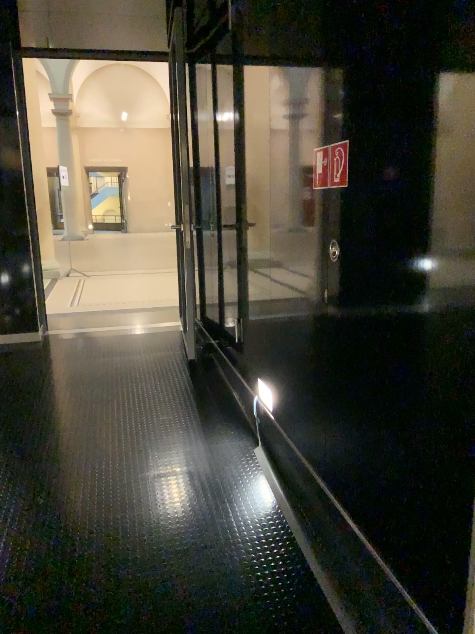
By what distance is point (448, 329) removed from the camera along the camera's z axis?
1312mm

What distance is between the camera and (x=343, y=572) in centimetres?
198

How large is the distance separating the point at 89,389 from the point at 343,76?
2863 mm

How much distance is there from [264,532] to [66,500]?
37.7 inches

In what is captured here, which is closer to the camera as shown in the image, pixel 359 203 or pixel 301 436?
pixel 359 203

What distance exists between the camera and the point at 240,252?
4.07 m

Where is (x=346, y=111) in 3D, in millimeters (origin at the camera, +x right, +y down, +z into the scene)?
(356, -643, 1708)

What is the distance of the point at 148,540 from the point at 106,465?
651mm

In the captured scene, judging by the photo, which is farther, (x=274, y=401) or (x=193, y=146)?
(x=193, y=146)

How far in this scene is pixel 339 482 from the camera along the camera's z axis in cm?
207

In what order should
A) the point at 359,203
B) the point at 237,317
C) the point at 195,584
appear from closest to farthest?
1. the point at 359,203
2. the point at 195,584
3. the point at 237,317

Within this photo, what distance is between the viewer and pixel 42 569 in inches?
81.7

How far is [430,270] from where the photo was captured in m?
1.33

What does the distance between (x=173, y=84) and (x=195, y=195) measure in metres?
0.93

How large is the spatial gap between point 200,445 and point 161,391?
872 millimetres

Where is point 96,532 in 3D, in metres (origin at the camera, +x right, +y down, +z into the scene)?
(-0.61, 0.96, 2.29)

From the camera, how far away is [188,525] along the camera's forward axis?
233cm

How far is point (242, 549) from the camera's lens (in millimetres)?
2178

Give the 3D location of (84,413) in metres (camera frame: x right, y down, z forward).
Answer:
(-0.98, 0.67, 3.39)

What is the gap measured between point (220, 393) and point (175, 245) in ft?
4.95

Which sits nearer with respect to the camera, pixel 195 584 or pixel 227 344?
pixel 195 584

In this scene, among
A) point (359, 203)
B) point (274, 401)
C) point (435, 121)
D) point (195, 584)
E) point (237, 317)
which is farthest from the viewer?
point (237, 317)

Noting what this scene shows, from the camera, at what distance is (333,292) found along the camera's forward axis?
6.30ft
